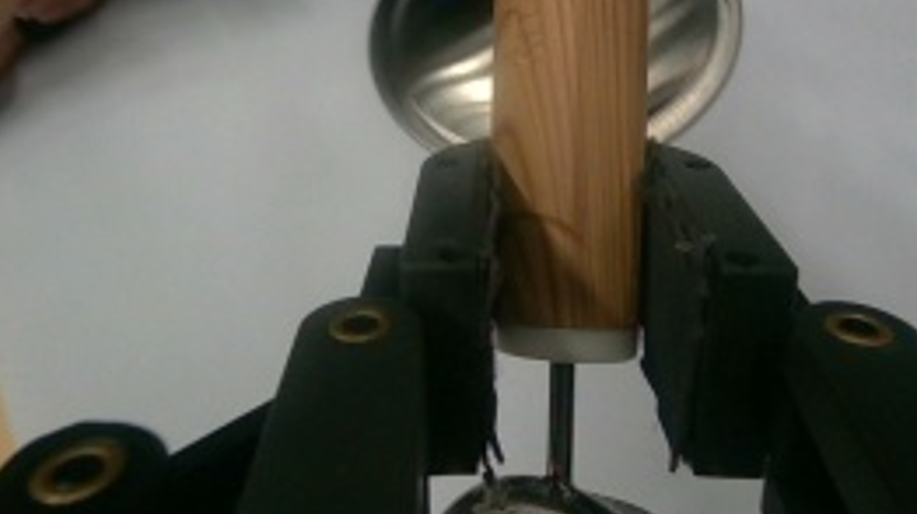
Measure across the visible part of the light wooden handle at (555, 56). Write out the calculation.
Real size ≈ 2.1 cm
Endpoints: (493, 55), (644, 58)
Apparent size = sqrt((644 - 493)^2 + (58 - 55)^2) = 151 px
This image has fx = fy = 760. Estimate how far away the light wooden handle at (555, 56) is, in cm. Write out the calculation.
Distance from the camera = focal length * real size / apparent size = 760 * 2.1 / 151 = 10.6 cm
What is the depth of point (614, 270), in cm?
9.8
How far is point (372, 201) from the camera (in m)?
0.28
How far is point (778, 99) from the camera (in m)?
0.27
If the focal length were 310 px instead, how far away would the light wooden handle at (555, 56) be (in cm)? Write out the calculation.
Distance from the camera = focal length * real size / apparent size = 310 * 2.1 / 151 = 4.3 cm
